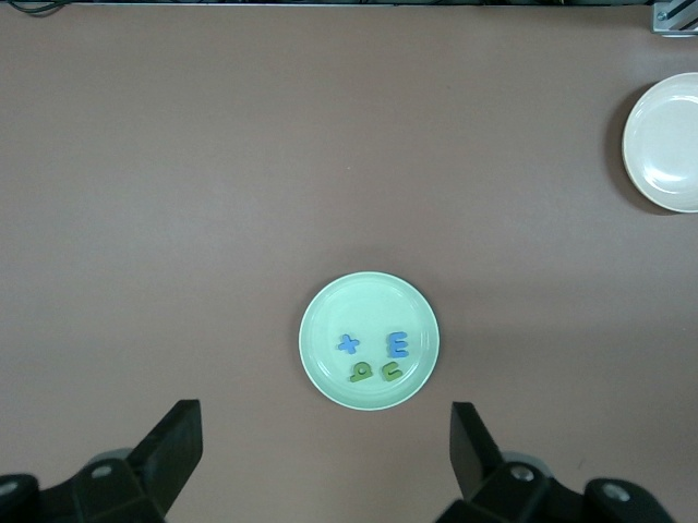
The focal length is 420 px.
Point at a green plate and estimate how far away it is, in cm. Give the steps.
Position in the image: (369, 329)
Edge pixels: (299, 341), (438, 341)
Span in the image = 438 − 299 = 139 px
Actual span ≈ 20.0 cm
Depth = focal length × actual span / span in the image = 420 × 20.0 / 139 = 60.4 cm
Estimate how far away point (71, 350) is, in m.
0.619
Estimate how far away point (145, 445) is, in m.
0.118
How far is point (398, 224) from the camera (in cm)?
62.3
